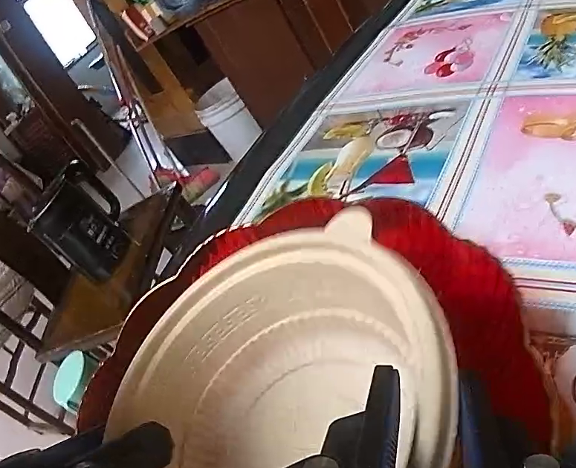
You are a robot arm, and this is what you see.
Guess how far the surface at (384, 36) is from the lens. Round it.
43 cm.
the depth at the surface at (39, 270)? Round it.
Maybe 109 cm.
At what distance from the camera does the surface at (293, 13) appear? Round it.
Maybe 139 cm.
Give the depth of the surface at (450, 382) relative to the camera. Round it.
Its depth is about 10 cm.
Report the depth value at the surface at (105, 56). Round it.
It's 203 cm away.
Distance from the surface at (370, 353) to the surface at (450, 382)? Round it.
It's about 6 cm.
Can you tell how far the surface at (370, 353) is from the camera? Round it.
16 cm.
